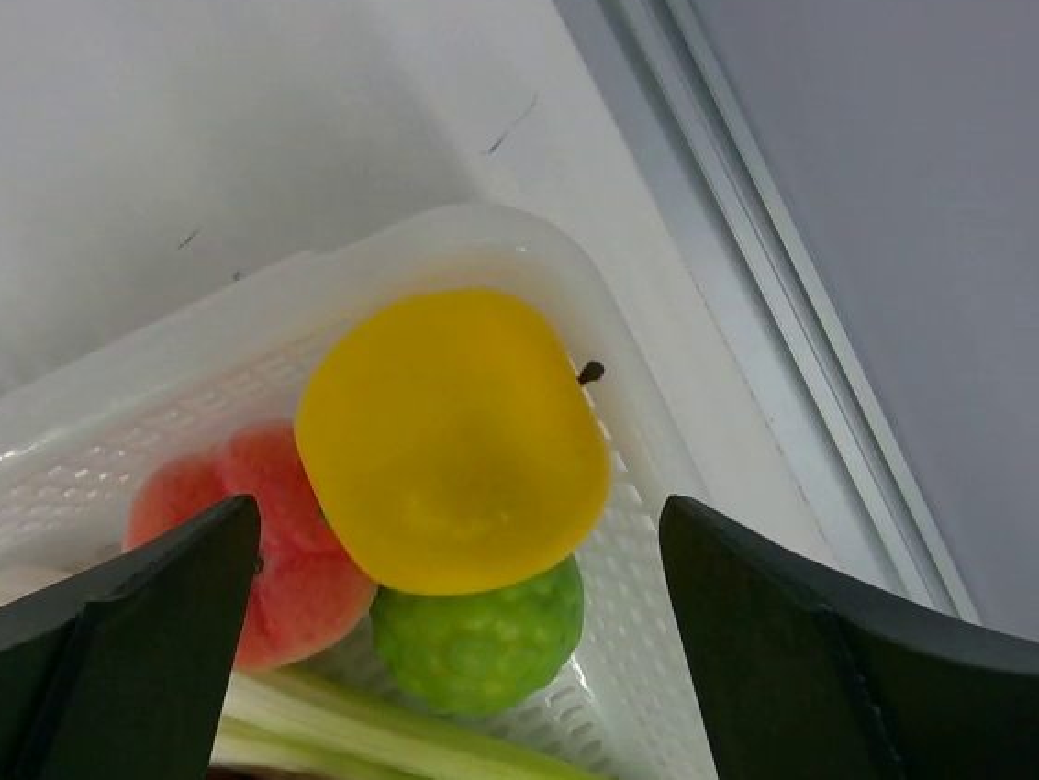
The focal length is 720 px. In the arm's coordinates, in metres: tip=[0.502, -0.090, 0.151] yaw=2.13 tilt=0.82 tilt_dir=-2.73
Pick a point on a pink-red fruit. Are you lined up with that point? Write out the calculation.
Pink-red fruit: at (309, 604)
Where the gripper would land if it went straight down: (446, 501)
Offset right in the picture ~ -0.034 m
Offset up in the picture ~ -0.035 m
Picture right, in the arm's axes = (cos(yaw), sin(yaw)) = (cos(2.13), sin(2.13)) = (-0.531, 0.848)
Picture up, in the arm's axes = (-sin(yaw), cos(yaw)) = (-0.848, -0.531)
Move = offset right * picture right + offset up * picture up = -0.034 * (-0.531, 0.848) + (-0.035) * (-0.848, -0.531) = (0.048, -0.010) m
Goal = tip + move = (0.502, -0.090) + (0.048, -0.010) = (0.550, -0.100) m
Length of the move = sqrt(0.048**2 + (-0.010)**2) = 0.049 m
Lined up (within 0.02 m)? 0.049 >= 0.02, so no
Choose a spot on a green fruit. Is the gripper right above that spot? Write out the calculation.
Green fruit: at (485, 643)
Where the gripper would land if it went straight down: (446, 501)
Offset right in the picture ~ 0.018 m
Offset up in the picture ~ -0.051 m
Picture right, in the arm's axes = (cos(yaw), sin(yaw)) = (cos(2.13), sin(2.13)) = (-0.531, 0.848)
Picture up, in the arm's axes = (-sin(yaw), cos(yaw)) = (-0.848, -0.531)
Move = offset right * picture right + offset up * picture up = 0.018 * (-0.531, 0.848) + (-0.051) * (-0.848, -0.531) = (0.034, 0.042) m
Goal = tip + move = (0.502, -0.090) + (0.034, 0.042) = (0.536, -0.048) m
Length of the move = sqrt(0.034**2 + 0.042**2) = 0.054 m
Lined up (within 0.02 m)? 0.054 >= 0.02, so no
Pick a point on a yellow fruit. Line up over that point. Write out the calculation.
Yellow fruit: at (446, 441)
Where the gripper would land if it went straight down: (446, 501)
Offset right in the picture ~ 0.000 m
Offset up in the picture ~ 0.014 m
Picture right, in the arm's axes = (cos(yaw), sin(yaw)) = (cos(2.13), sin(2.13)) = (-0.531, 0.848)
Picture up, in the arm's axes = (-sin(yaw), cos(yaw)) = (-0.848, -0.531)
Move = offset right * picture right + offset up * picture up = 0.000 * (-0.531, 0.848) + 0.014 * (-0.848, -0.531) = (-0.012, -0.007) m
Goal = tip + move = (0.502, -0.090) + (-0.012, -0.007) = (0.490, -0.097) m
Length of the move = sqrt((-0.012)**2 + (-0.007)**2) = 0.014 m
Lined up before moving (within 0.02 m)? 0.014 < 0.02, so yes
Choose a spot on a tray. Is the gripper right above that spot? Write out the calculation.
Tray: at (423, 237)
Where the gripper would land if it went straight down: (446, 501)
Offset right in the picture ~ -0.003 m
Offset up in the picture ~ 0.062 m
Picture right, in the arm's axes = (cos(yaw), sin(yaw)) = (cos(2.13), sin(2.13)) = (-0.531, 0.848)
Picture up, in the arm's axes = (-sin(yaw), cos(yaw)) = (-0.848, -0.531)
Move = offset right * picture right + offset up * picture up = -0.003 * (-0.531, 0.848) + 0.062 * (-0.848, -0.531) = (-0.051, -0.035) m
Goal = tip + move = (0.502, -0.090) + (-0.051, -0.035) = (0.451, -0.125) m
Length of the move = sqrt((-0.051)**2 + (-0.035)**2) = 0.062 m
Lined up (within 0.02 m)? 0.062 >= 0.02, so no
